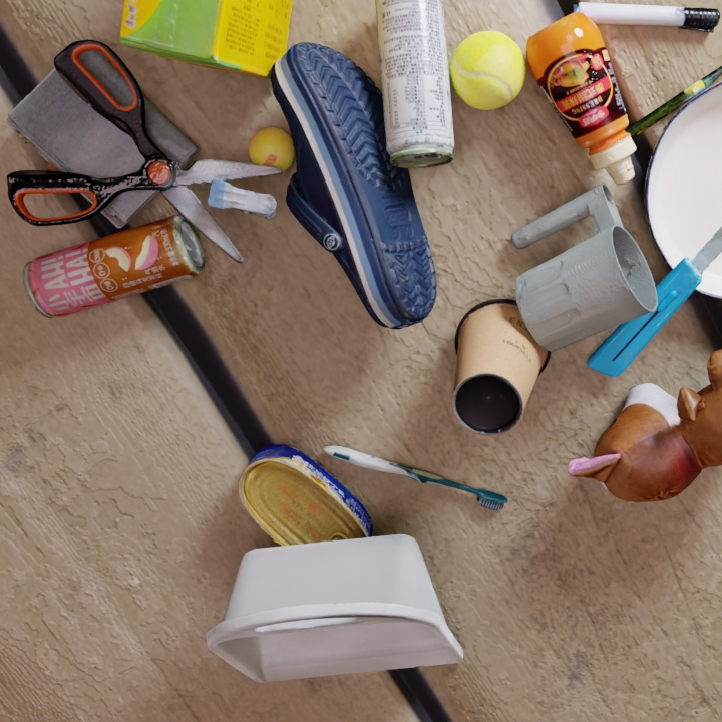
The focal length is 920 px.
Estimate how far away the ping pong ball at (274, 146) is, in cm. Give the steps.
Opposite edges: (248, 150), (294, 150)
Real size ≈ 4.1 cm
Apparent size = 294 - 248 = 46 px
Depth = focal length * real size / apparent size = 920 * 4.1 / 46 = 82.0 cm
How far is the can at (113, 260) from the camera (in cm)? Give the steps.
Opposite edges: (26, 292), (200, 239)
Real size ≈ 16.4 cm
Apparent size = sqrt((200 - 26)^2 + (292 - 239)^2) = 182 px
Depth = focal length * real size / apparent size = 920 * 16.4 / 182 = 82.9 cm
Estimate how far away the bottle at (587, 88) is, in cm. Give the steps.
Opposite edges: (551, 23), (630, 182)
Real size ≈ 15.4 cm
Apparent size = sqrt((630 - 551)^2 + (182 - 23)^2) = 178 px
Depth = focal length * real size / apparent size = 920 * 15.4 / 178 = 79.6 cm
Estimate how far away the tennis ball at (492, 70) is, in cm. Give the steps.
Opposite edges: (488, 30), (488, 110)
Real size ≈ 6.9 cm
Apparent size = 110 - 30 = 80 px
Depth = focal length * real size / apparent size = 920 * 6.9 / 80 = 79.3 cm
